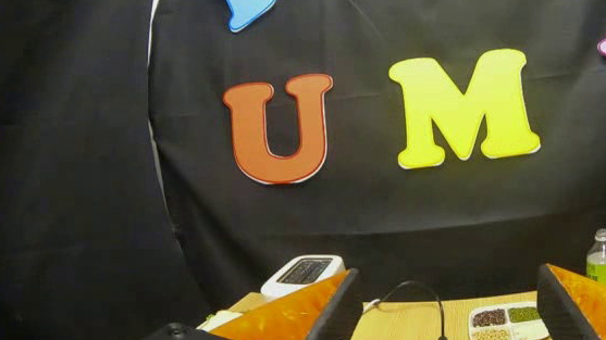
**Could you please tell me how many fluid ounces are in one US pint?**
There are 16 US fluid ounces in one US pint.

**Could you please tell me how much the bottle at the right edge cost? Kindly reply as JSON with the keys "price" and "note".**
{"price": null, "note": "Sorry, the price can't be told from the photo."}

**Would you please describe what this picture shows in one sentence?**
Colourful letters, including an orange U and a yellow M, hang on a black cloth backdrop above a light wooden table that holds a white device, a black cable, a divided white tray of small grain-like items and a bottle, with orange and black gripper fingers in the foreground.

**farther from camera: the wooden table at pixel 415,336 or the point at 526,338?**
wooden table at pixel 415,336

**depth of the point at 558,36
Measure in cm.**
58

